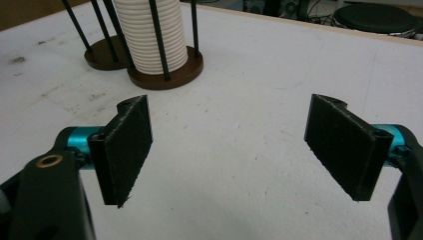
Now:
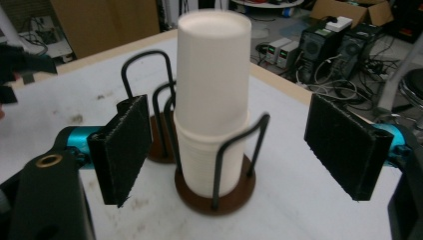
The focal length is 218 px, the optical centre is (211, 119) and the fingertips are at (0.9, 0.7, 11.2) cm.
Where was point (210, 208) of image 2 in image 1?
[163, 80]
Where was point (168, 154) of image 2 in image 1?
[118, 59]
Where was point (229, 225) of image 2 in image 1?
[184, 90]
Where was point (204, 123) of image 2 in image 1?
out of view
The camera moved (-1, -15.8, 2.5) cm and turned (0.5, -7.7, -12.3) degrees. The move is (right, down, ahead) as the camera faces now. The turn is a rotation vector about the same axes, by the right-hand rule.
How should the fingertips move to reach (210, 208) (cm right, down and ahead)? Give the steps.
Match in image 1: (163, 80)
Lens distortion: small
Without the rotation = (163, 80) rotated by (-0.5, 7.7, 12.3) degrees = (202, 77)
Disparity in y = 77 - 208 = -131 px
Pixels from centre = 77 - 119 = -42 px
Depth = (focal length * move down - pixels from centre * move ahead) / disparity = (218 * (-15.8) - (-42) * 2.5) / (-131) = (-3444.4 - (-105)) / (-131) = -3339.4 / (-131) = 25.5 cm
Right of the camera = (x - centre x) * depth / focal length = (210 - 211) * 25.5 / 218 = -0.1 cm
Down from the camera = (y - centre y) * depth / focal length = (208 - 119) * 25.5 / 218 = 10.4 cm
Offset = (right, down, depth) - fingertips = (-0.1, 10.4, 25.5) - (0.9, 0.7, 11.2) = (-1.0, 9.7, 14.3) cm
If I closed now, would that point be between the fingertips? no
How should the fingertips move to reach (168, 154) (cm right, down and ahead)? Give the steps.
Match in image 1: (118, 59)
Lens distortion: small
Without the rotation = (118, 59) rotated by (-0.5, 7.7, 12.3) degrees = (165, 49)
Disparity in y = 49 - 154 = -105 px
Pixels from centre = 49 - 119 = -70 px
Depth = (focal length * move down - pixels from centre * move ahead) / disparity = (218 * (-15.8) - (-70) * 2.5) / (-105) = (-3444.4 - (-175)) / (-105) = -3269.4 / (-105) = 31.1 cm
Right of the camera = (x - centre x) * depth / focal length = (168 - 211) * 31.1 / 218 = -6.1 cm
Down from the camera = (y - centre y) * depth / focal length = (154 - 119) * 31.1 / 218 = 5.0 cm
Offset = (right, down, depth) - fingertips = (-6.1, 5.0, 31.1) - (0.9, 0.7, 11.2) = (-7.0, 4.3, 19.9) cm
If I closed now, would that point be between the fingertips? no
